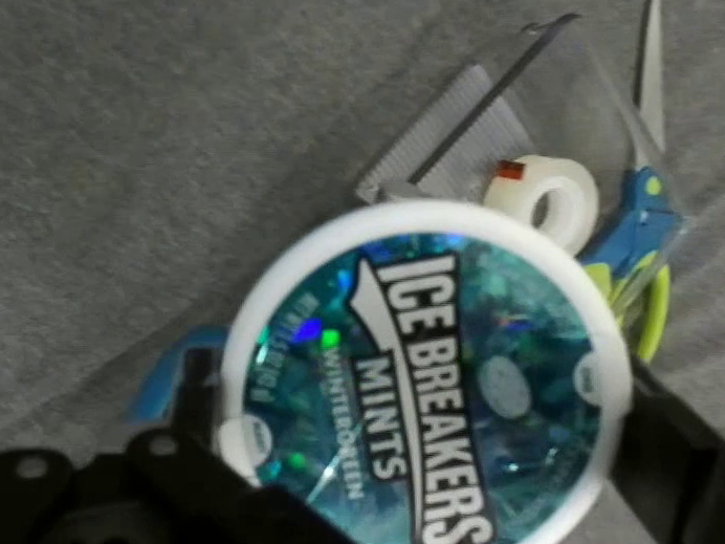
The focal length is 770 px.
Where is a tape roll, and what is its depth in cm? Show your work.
Location: (548, 182)
Endpoints: (499, 166), (595, 220)
Span in the image = sqrt((595 - 499)**2 + (220 - 166)**2) = 110 px
Actual span ~ 5.4 cm
Depth = focal length * actual span / span in the image = 770 * 5.4 / 110 = 37.8 cm
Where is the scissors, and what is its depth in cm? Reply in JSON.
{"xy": [632, 240], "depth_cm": 40.1}
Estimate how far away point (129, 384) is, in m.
0.337
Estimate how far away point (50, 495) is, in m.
0.104
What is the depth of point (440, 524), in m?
0.149
